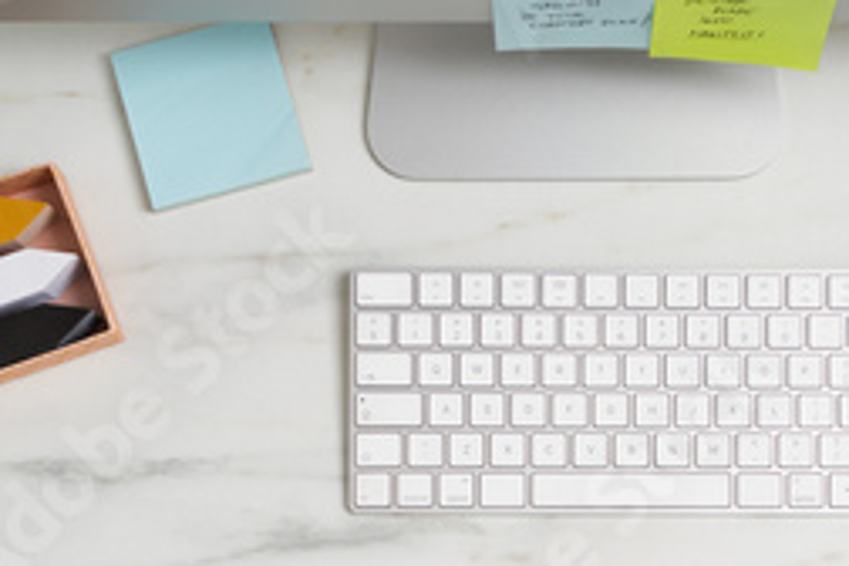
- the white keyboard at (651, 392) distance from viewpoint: 86.0 cm
